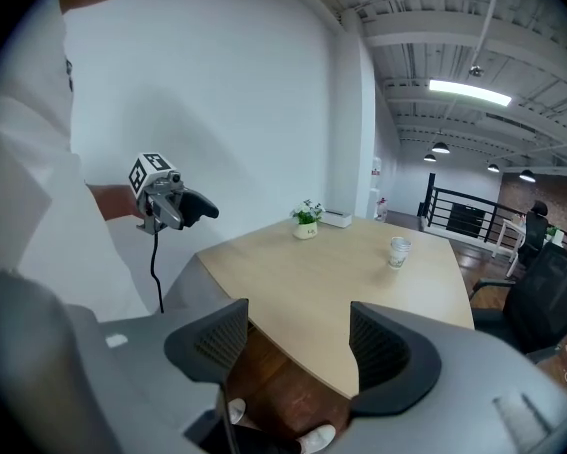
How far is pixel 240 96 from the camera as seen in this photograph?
1.931 ft

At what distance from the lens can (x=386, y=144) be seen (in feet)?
9.269

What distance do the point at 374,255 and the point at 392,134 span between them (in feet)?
14.870

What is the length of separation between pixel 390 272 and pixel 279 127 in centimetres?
91.6

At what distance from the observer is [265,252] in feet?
2.033

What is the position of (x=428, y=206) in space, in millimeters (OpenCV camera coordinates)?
(3644, -538, 2839)

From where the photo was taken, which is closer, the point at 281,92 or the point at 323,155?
the point at 281,92

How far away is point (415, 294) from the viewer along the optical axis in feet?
1.097

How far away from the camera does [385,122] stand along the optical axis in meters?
2.551

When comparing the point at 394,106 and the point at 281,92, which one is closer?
the point at 281,92

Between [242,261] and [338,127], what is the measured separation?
1355mm

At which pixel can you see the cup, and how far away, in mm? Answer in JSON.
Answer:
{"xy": [399, 252], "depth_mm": 428}

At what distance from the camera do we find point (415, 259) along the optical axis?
1.627 ft

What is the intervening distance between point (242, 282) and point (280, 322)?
0.186 m

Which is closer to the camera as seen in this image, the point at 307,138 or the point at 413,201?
the point at 307,138

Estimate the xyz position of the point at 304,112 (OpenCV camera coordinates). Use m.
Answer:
(0.132, -0.795, 0.897)

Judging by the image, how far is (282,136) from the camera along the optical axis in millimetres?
829

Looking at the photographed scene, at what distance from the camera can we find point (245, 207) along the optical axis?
2.569ft
